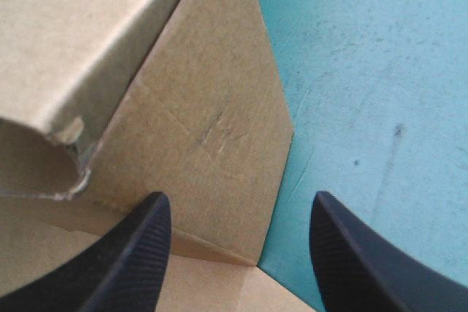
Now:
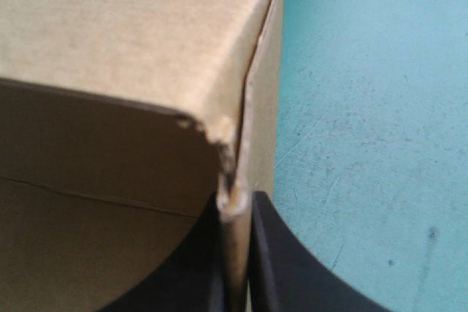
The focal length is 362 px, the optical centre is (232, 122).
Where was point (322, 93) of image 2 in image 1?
[292, 5]
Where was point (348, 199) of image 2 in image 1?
[317, 110]
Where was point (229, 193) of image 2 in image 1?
moved
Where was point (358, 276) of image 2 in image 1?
[325, 178]
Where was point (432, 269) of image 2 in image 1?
[396, 164]
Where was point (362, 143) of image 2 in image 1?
[332, 51]
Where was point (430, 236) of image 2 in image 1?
[396, 134]
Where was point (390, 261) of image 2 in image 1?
[356, 161]
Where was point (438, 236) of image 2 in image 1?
[404, 132]
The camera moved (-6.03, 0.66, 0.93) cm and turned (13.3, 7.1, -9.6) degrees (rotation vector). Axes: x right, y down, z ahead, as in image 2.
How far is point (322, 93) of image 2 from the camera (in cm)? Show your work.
Same point in image 1: (292, 5)
Lens distortion: small
With the camera's turn undone = (292, 5) rotated by (-13.3, -7.1, 9.6) degrees = (256, 101)
Disparity in x = 256 - 322 = -66 px
Pixels from centre = 256 - 232 = 24 px
Depth = (focal length · move right - pixels from centre · move ahead) / disparity = (362 · (-6.03) - 24 · 0.93) / (-66) = (-2182.86 - 22.32) / (-66) = -2205.18 / (-66) = 33.4 cm
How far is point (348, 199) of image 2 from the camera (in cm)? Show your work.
Same point in image 1: (317, 110)
Lens distortion: small
With the camera's turn undone = (317, 110) rotated by (-13.3, -7.1, 9.6) degrees = (266, 205)
Disparity in x = 266 - 348 = -82 px
Pixels from centre = 266 - 232 = 34 px
Depth = (focal length · move right - pixels from centre · move ahead) / disparity = (362 · (-6.03) - 34 · 0.93) / (-82) = (-2182.86 - 31.62) / (-82) = -2214.48 / (-82) = 27.0 cm
